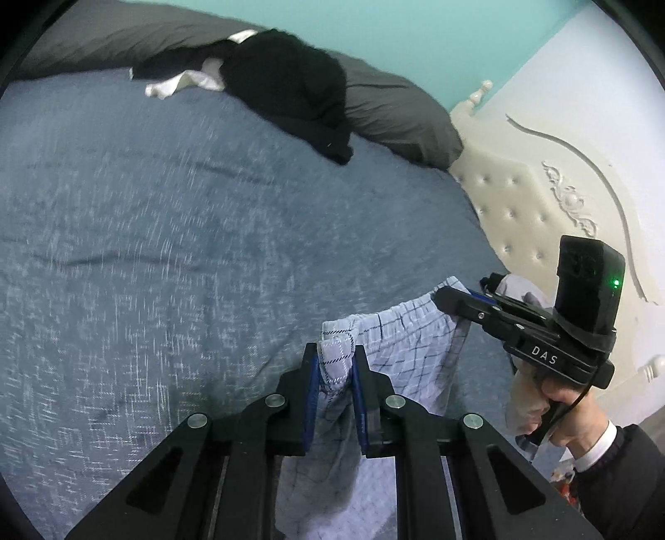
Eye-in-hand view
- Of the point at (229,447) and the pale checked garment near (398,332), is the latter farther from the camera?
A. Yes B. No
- A
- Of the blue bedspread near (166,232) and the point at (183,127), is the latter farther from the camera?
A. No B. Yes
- B
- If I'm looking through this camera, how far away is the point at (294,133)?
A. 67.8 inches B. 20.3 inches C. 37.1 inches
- B
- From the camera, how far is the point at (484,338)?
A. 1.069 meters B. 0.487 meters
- B
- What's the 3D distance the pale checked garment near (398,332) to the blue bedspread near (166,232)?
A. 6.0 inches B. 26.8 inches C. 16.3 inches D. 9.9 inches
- D
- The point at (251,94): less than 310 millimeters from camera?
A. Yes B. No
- B
